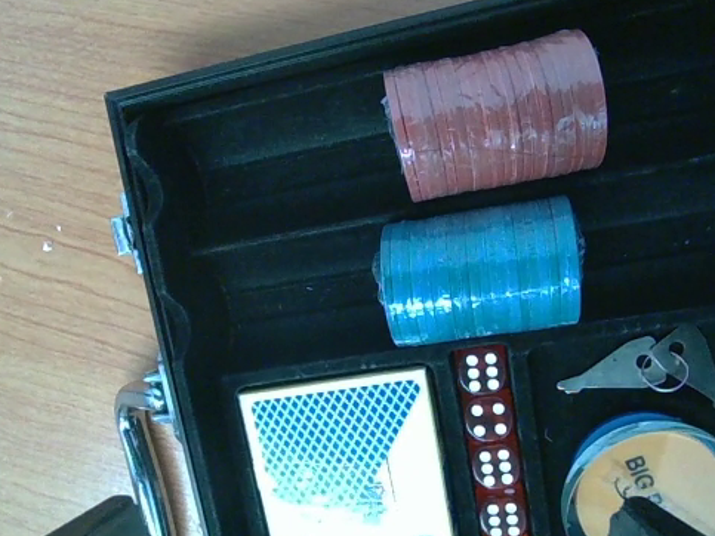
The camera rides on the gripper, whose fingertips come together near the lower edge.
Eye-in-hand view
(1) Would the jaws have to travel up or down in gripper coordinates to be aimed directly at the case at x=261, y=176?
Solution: up
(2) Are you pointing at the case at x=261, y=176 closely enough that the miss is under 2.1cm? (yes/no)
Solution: no
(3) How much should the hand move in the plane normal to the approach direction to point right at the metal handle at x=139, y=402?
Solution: left by 9.0cm / down by 5.1cm
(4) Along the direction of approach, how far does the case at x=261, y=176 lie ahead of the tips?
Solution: 13.0cm
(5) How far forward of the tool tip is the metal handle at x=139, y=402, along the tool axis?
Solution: 11.1cm
